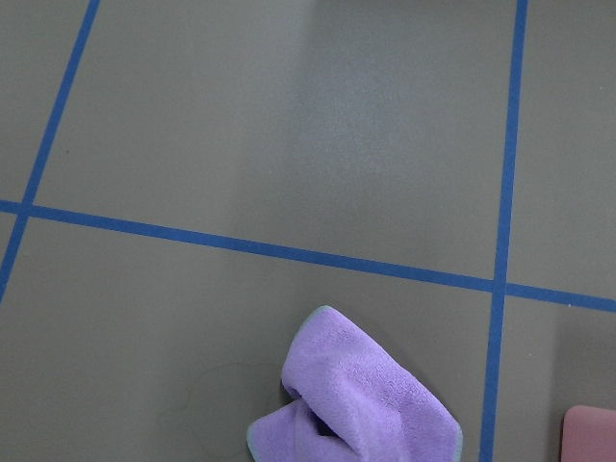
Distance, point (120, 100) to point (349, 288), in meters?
0.261 m
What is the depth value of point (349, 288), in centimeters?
35.9 cm
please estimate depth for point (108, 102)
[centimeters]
39.6 cm
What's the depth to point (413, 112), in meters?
0.392 m
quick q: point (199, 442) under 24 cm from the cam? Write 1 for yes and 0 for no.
0
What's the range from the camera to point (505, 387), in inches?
13.4 in
